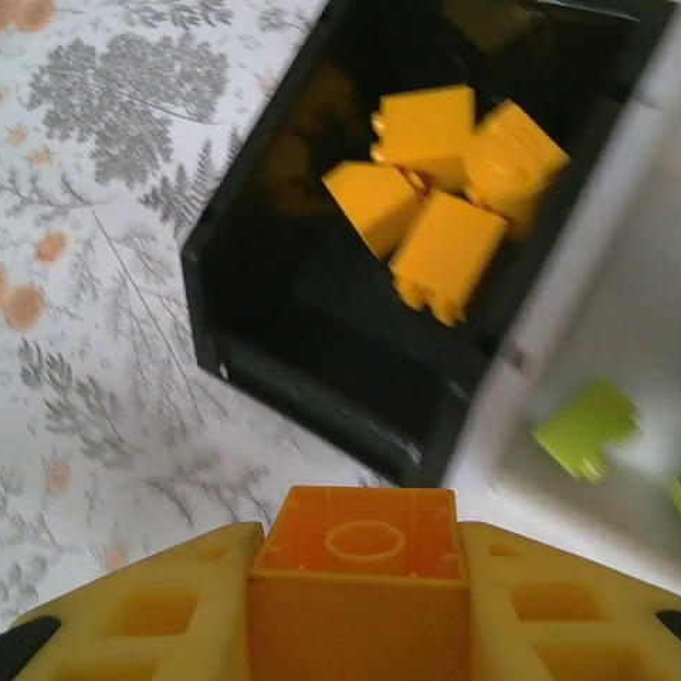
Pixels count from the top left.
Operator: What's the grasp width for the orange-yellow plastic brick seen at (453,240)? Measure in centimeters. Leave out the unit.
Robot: 3.3
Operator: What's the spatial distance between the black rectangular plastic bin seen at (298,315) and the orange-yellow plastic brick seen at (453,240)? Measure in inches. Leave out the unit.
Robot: 3.4
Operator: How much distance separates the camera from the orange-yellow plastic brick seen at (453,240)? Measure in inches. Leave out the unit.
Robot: 8.7
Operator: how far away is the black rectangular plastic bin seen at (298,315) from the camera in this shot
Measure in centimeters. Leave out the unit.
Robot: 26.8
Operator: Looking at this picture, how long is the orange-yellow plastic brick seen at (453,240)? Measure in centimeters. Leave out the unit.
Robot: 5.0
